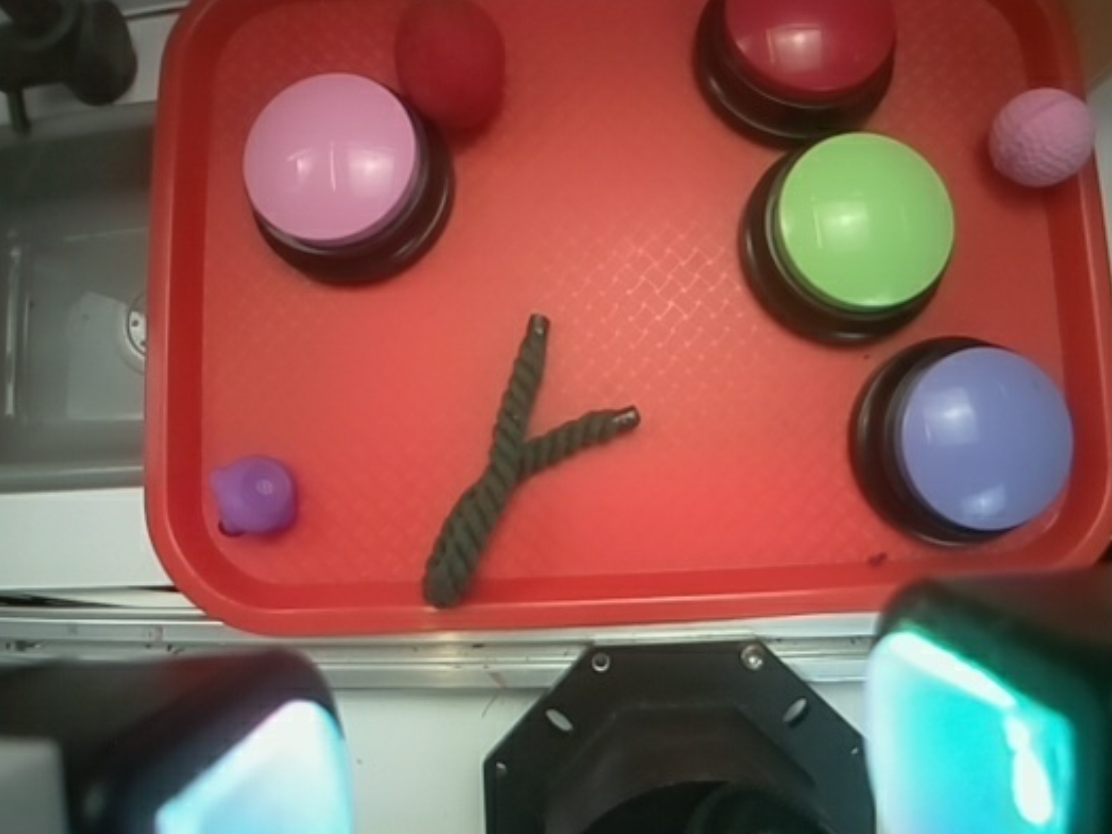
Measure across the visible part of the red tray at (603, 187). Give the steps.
Real span ≈ 39.2 cm
Endpoints: (149, 299), (1103, 250)
Apparent span = sqrt((1103 - 149)^2 + (299 - 250)^2) = 955 px
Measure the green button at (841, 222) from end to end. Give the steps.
Real span ≈ 6.5 cm
Endpoints: (777, 222), (953, 222)
Apparent span = 953 - 777 = 176 px
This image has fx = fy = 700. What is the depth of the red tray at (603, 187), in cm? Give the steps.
Distance from the camera = focal length * real span / apparent span = 700 * 39.2 / 955 = 28.7 cm
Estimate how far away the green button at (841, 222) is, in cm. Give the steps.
Distance from the camera = focal length * real span / apparent span = 700 * 6.5 / 176 = 25.9 cm
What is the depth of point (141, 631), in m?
0.282
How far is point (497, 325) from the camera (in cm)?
29.3
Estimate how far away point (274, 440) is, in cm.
28.9
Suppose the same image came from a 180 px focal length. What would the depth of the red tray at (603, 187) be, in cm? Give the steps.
Distance from the camera = focal length * real span / apparent span = 180 * 39.2 / 955 = 7.4 cm
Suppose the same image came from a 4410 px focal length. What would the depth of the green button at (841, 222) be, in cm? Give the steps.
Distance from the camera = focal length * real span / apparent span = 4410 * 6.5 / 176 = 162.9 cm
